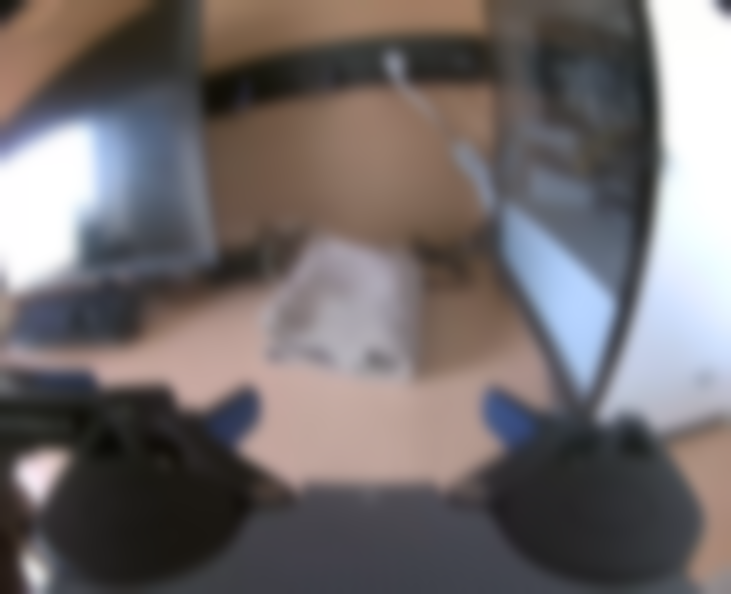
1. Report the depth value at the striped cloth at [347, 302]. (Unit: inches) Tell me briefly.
Estimated at 14.0 inches.
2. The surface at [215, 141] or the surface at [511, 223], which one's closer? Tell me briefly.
The surface at [511, 223], by the look of it.
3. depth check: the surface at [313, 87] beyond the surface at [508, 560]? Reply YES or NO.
YES.
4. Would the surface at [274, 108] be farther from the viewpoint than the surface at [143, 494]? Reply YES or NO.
YES.
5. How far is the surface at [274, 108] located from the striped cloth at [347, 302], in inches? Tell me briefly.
14.5 inches
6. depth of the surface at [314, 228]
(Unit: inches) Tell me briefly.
Roughly 21.8 inches from the viewpoint.
